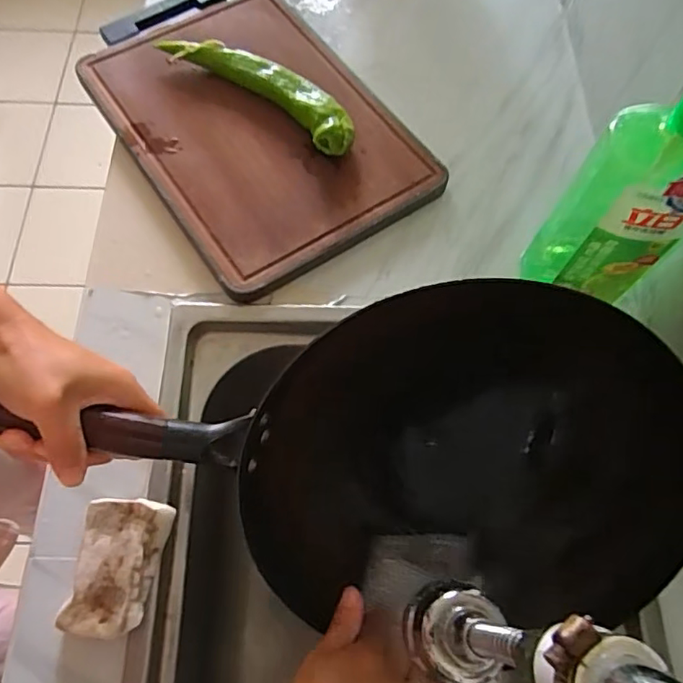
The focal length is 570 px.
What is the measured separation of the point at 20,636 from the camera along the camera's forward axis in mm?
420

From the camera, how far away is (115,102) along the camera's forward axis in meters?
0.604

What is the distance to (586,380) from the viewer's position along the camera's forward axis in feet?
1.155

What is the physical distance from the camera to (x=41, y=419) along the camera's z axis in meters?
0.333

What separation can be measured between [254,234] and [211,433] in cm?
24.3

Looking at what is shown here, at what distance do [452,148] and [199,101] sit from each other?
281 millimetres

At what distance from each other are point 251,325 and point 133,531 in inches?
7.98

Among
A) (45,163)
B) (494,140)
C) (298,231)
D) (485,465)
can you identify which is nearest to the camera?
(485,465)

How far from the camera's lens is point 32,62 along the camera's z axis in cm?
167.7

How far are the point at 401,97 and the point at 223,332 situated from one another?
13.89 inches

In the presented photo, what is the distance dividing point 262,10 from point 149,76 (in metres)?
0.164

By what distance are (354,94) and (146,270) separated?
1.002 ft

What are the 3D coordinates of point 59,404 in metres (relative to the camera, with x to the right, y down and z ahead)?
(-0.167, 0.037, 0.332)

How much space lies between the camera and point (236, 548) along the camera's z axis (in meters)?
0.602

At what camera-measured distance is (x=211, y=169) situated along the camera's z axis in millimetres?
592

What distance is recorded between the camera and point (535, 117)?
66.2cm

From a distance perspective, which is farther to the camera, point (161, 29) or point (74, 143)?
point (74, 143)

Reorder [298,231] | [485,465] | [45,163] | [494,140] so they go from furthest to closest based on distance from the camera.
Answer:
[45,163] → [494,140] → [298,231] → [485,465]

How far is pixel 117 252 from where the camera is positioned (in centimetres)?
55.5

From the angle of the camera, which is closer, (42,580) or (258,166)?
(42,580)

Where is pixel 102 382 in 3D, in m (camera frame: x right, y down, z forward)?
(-0.151, 0.026, 0.354)

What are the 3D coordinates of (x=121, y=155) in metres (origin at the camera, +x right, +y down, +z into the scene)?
(-0.232, -0.196, 0.593)
